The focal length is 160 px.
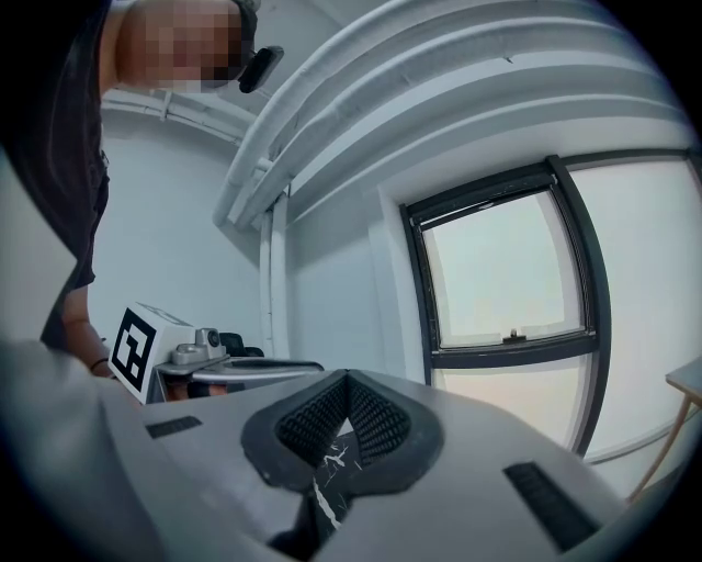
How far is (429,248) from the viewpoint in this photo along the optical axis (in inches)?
34.84

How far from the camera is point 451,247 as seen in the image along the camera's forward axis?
809 mm

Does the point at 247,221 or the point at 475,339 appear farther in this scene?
the point at 247,221

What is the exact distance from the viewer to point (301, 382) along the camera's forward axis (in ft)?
0.300

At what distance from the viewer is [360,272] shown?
2.533 feet

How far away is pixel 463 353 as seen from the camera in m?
0.693

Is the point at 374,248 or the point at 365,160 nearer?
the point at 374,248

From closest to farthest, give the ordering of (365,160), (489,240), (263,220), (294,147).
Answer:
(294,147) → (489,240) → (365,160) → (263,220)

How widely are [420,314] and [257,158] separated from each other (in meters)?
1.131

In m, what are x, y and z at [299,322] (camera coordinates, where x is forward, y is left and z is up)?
(1.061, 0.342, -0.226)

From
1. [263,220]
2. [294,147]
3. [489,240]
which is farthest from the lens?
[263,220]

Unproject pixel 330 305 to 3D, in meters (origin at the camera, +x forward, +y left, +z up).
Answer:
(0.886, 0.114, -0.096)

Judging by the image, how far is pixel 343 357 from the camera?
804 mm

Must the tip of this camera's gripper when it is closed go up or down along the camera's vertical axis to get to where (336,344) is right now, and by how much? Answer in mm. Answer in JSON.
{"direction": "down", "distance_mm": 240}

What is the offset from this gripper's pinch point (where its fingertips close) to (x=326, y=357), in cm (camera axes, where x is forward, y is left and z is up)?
(77.9, 13.6, -33.4)

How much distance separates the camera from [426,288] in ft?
2.706

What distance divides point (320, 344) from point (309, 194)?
0.962 metres

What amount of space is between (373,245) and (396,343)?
0.420 m

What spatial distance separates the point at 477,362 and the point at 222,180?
218.6 centimetres

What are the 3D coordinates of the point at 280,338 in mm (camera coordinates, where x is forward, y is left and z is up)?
(850, 391, -277)

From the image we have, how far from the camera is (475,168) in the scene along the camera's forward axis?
0.584m

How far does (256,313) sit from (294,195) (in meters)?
0.913

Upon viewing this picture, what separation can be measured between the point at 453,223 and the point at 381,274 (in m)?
0.533

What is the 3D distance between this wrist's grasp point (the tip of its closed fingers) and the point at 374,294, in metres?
0.616

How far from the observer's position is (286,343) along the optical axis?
34.18 inches

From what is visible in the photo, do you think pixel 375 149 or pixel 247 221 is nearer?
pixel 375 149

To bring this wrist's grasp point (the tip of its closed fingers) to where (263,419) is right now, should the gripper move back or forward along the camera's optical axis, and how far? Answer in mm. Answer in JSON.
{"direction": "back", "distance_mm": 57}
